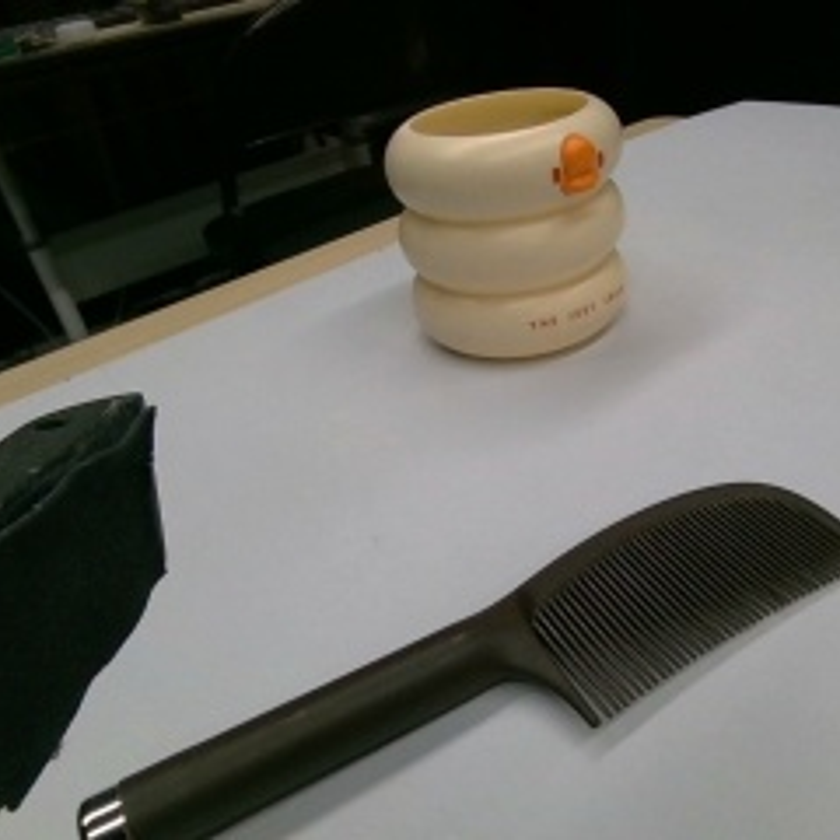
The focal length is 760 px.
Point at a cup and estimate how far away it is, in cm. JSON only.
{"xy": [505, 159], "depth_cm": 29.2}
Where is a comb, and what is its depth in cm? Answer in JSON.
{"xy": [729, 551], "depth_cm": 22.4}
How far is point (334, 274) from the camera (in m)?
0.460
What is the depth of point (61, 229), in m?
1.518
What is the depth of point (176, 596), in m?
0.246
